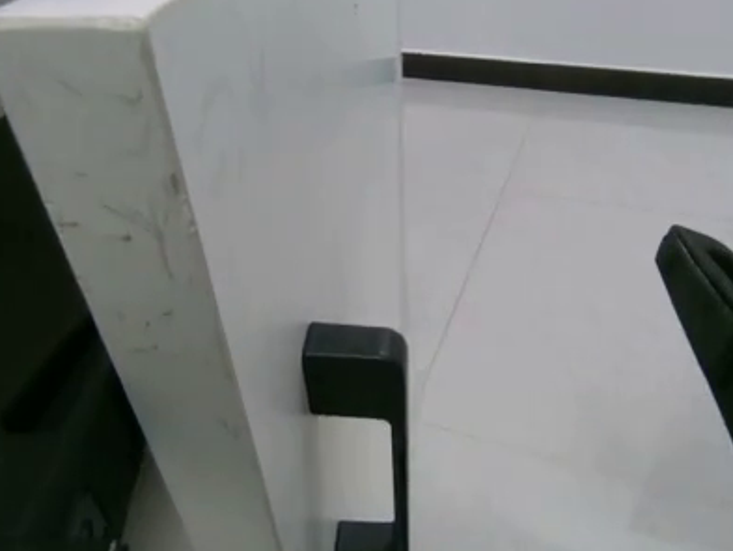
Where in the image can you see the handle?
(355, 449)

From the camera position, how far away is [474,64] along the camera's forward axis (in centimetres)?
158.2

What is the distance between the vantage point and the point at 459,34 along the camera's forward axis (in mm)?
1559

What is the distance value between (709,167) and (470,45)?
65.4 centimetres

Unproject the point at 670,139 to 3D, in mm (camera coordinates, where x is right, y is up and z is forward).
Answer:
(697, 313, 1378)

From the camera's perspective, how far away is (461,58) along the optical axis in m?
1.580

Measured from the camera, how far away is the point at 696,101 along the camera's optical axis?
4.914ft

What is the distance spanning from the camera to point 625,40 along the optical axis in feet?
4.844

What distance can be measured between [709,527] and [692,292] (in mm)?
721

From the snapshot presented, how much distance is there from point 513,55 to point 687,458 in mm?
1131

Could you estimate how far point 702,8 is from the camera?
139.8 cm

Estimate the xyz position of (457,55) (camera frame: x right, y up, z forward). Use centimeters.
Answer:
(23.8, 57.0, 158.7)

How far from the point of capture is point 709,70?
1486 mm

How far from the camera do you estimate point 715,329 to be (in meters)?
0.105

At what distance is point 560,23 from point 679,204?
57.9 cm
